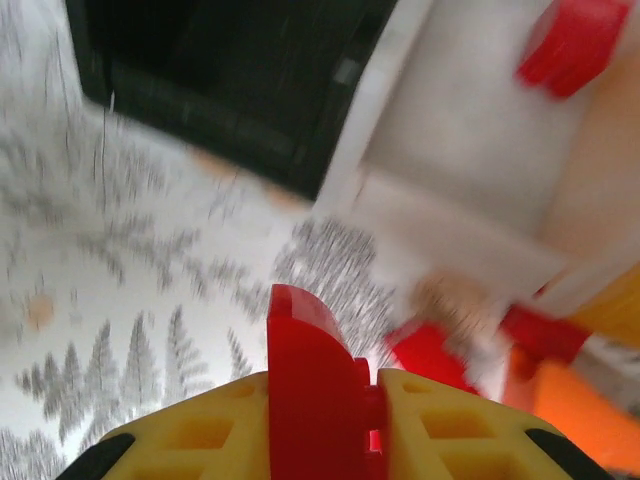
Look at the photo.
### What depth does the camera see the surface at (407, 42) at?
0.133 meters

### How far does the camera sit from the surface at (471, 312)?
0.201 meters

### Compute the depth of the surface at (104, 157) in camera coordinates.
0.210 meters

